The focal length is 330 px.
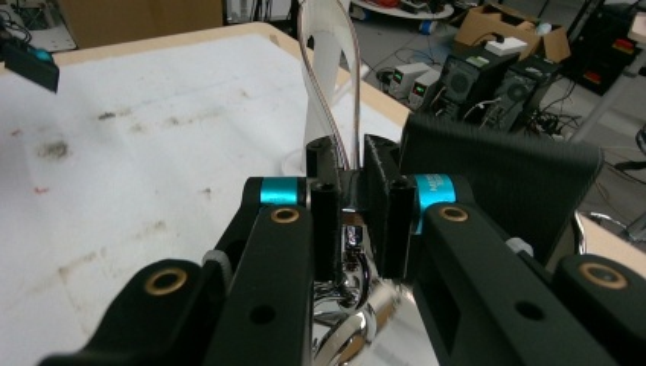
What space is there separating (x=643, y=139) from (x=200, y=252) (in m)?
1.075

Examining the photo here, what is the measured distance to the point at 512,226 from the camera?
0.184 m

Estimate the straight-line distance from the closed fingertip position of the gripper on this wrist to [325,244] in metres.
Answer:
0.024

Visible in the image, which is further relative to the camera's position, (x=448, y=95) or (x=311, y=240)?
(x=448, y=95)

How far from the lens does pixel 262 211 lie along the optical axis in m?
0.078

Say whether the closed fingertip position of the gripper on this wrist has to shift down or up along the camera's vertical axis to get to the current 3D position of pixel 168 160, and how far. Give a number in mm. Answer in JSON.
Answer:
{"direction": "up", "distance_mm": 28}

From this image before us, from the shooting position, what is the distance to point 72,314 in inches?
8.37

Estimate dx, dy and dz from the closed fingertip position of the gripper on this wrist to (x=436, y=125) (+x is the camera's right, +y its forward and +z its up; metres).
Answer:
(0.051, 0.061, 0.036)

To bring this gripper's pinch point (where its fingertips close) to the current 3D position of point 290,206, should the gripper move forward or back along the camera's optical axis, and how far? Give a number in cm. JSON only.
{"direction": "back", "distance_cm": 3.2}

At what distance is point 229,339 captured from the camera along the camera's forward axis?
0.045 m

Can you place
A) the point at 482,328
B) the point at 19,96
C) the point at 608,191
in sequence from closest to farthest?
the point at 482,328 → the point at 19,96 → the point at 608,191

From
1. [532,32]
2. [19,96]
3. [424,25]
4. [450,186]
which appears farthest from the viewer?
[424,25]

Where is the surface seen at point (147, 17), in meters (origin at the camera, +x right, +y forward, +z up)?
(-0.928, 1.739, 0.873)

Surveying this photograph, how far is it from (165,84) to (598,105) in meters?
1.687

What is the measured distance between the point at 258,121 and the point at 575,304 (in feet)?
1.212

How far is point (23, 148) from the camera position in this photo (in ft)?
1.036

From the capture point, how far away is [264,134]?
375mm

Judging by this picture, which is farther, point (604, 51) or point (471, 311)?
point (604, 51)

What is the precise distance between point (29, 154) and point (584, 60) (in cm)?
291.0

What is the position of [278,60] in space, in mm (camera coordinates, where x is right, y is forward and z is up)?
(-70, 518, 192)

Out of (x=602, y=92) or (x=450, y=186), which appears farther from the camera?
(x=602, y=92)

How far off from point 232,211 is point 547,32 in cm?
246.7

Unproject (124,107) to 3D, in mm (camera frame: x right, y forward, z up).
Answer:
(-230, 382, 87)

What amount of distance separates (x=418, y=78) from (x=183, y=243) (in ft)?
5.398

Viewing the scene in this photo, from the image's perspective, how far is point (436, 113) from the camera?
1579 mm

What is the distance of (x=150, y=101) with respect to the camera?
0.397m

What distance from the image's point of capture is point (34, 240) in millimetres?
248
